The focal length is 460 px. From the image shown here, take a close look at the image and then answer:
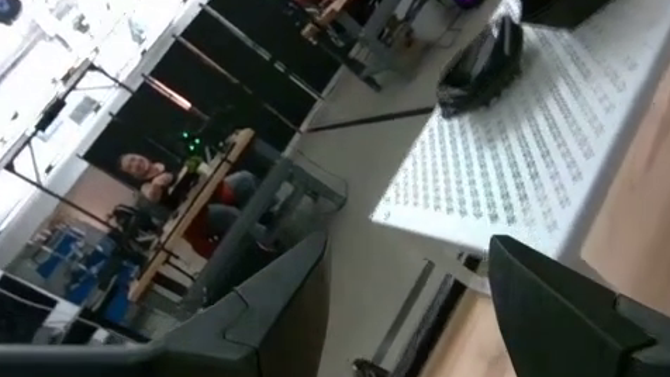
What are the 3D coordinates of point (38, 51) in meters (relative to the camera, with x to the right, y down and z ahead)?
(-2.355, -1.097, 3.800)

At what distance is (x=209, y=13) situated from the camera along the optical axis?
4.33 m

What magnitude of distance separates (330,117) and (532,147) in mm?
4761

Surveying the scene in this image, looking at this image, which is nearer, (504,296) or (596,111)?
(504,296)

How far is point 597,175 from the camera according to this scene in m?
0.23

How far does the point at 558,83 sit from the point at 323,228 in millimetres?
3045

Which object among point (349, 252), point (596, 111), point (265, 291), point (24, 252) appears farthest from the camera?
point (24, 252)

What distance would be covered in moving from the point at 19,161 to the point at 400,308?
9.445 feet

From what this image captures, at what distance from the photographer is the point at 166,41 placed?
13.477ft

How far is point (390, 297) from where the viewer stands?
213.2 cm

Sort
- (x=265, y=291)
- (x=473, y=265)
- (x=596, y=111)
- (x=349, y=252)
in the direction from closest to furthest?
(x=265, y=291) → (x=596, y=111) → (x=473, y=265) → (x=349, y=252)

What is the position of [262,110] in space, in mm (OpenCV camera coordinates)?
(-707, -773, 4572)

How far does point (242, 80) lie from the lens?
4.48 metres

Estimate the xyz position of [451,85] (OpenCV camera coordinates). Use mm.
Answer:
(101, -90, 387)

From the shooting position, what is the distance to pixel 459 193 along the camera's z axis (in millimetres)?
332

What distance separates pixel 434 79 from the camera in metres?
3.30

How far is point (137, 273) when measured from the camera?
3171mm

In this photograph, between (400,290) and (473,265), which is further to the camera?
(400,290)

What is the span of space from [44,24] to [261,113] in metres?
1.86

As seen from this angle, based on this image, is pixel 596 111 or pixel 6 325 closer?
pixel 596 111

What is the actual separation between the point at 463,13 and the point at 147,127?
276.1 centimetres

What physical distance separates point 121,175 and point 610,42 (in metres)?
3.88

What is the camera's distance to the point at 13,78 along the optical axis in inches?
148.90
